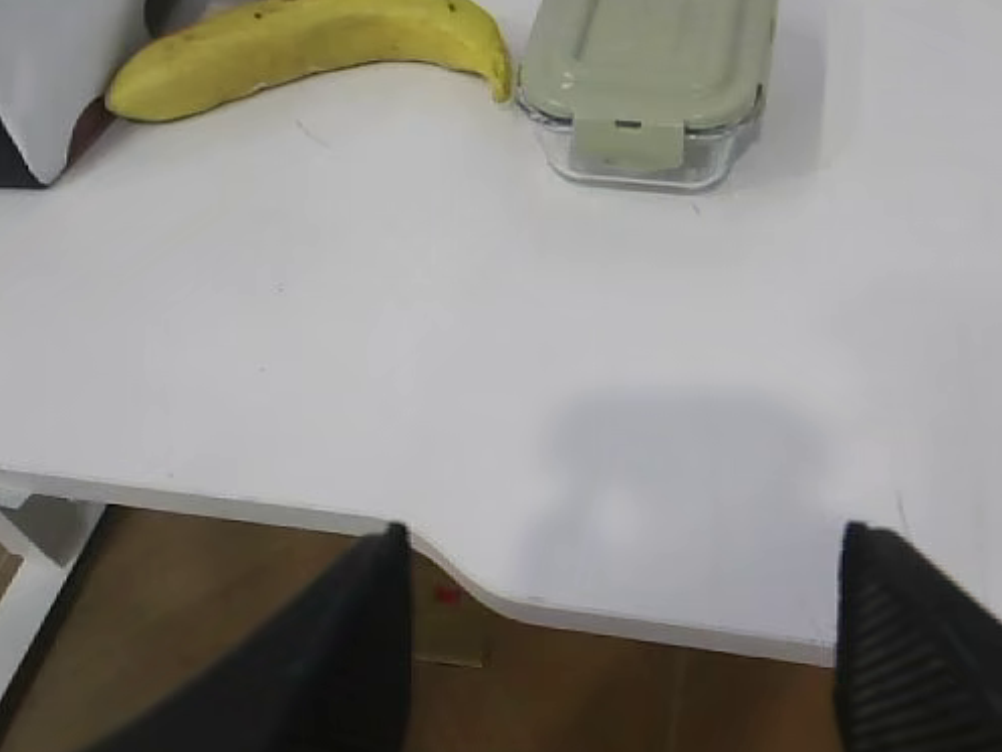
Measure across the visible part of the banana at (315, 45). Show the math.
Real size ≈ 17.1 cm
Edges: (135, 55), (501, 35)
Size in the image = √((501 − 135)² + (55 − 35)²) = 367 px
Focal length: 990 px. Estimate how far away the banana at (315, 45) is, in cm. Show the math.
Depth = focal length × real size / size in the image = 990 × 17.1 / 367 = 46.1 cm
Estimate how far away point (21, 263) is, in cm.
43.9
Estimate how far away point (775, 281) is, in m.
0.424
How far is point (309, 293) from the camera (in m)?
0.426
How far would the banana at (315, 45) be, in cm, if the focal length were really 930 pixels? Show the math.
Depth = focal length × real size / size in the image = 930 × 17.1 / 367 = 43.3 cm
